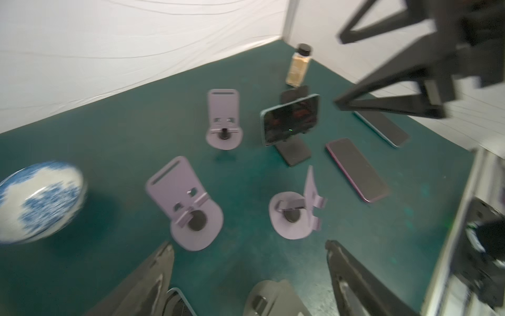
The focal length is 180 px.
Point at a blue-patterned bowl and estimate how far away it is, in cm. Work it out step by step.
Pixel: (43, 192)
Edge pixels: (43, 162), (43, 237)
Span in pixels = 237 − 162 = 75 px
True span ≈ 11.5 cm
Distance from the camera = focal length × true span ÷ span in pixels = 180 × 11.5 ÷ 75 = 27.6 cm
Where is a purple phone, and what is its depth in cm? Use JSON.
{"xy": [360, 172], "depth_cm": 39.4}
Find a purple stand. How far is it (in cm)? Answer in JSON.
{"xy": [174, 188], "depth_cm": 23.8}
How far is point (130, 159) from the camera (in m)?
0.37
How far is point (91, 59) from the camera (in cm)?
40.4
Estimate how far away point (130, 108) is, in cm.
44.6
